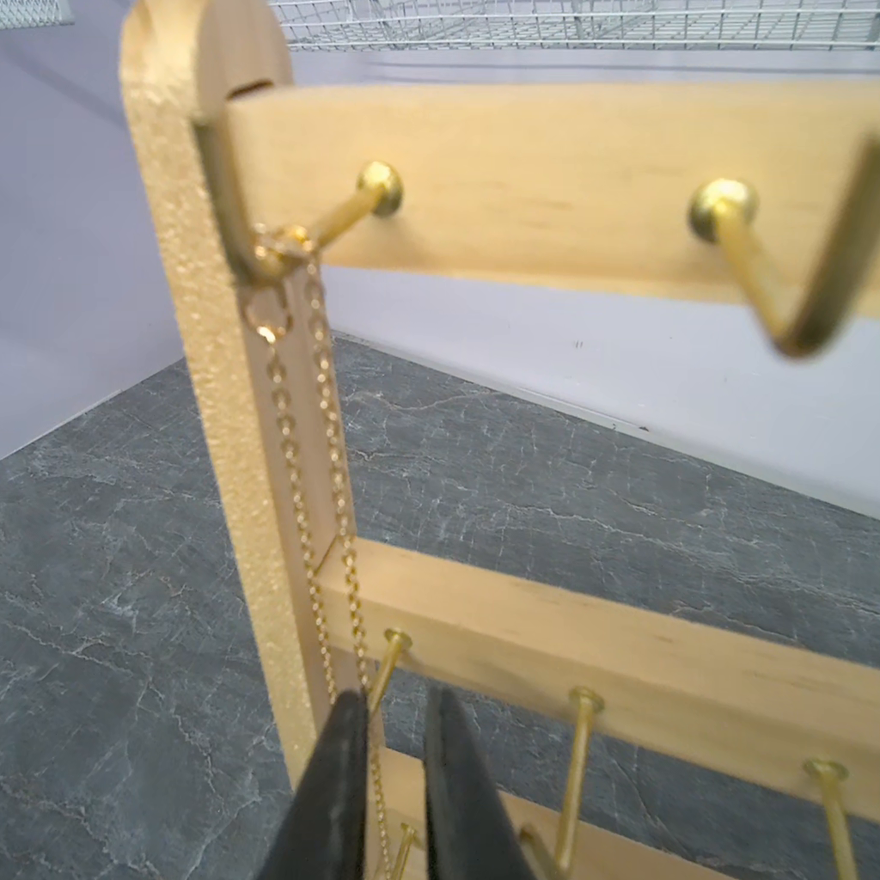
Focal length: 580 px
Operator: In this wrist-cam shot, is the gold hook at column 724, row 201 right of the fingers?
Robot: yes
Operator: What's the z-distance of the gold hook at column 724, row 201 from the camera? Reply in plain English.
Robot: The gold hook at column 724, row 201 sits about 0.060 m away.
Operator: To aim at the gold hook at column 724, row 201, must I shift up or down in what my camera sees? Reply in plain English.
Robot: Looks like up.
